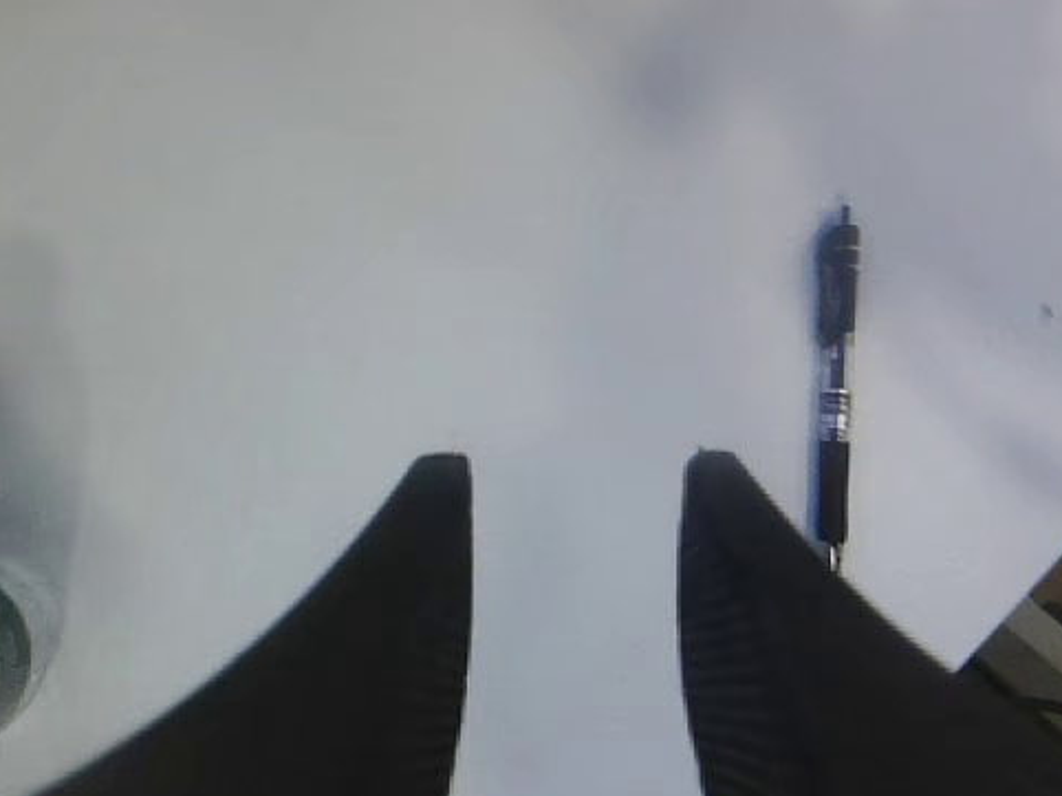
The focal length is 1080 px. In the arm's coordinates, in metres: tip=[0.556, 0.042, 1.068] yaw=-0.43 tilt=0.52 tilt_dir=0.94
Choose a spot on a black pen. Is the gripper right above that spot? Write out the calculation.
Black pen: at (838, 248)
Going straight down, the gripper lands at: (476, 435)
Error right in the picture ≈ 0.141 m
Error up in the picture ≈ 0.074 m
Picture right, in the arm's axes = (cos(yaw), sin(yaw)) = (cos(-0.43), sin(-0.43)) = (0.909, -0.417)
Picture up, in the arm's axes = (-sin(yaw), cos(yaw)) = (0.417, 0.909)
Move = error right × picture right + error up × picture up = 0.141 × (0.909, -0.417) + 0.074 × (0.417, 0.909) = (0.159, 0.008) m
New position = tip + move = (0.556, 0.042) + (0.159, 0.008) = (0.715, 0.050) m
Length of the move = √(0.159² + 0.008²) = 0.159 m
Lined up (within 0.02 m)? 0.159 ≥ 0.02, so no
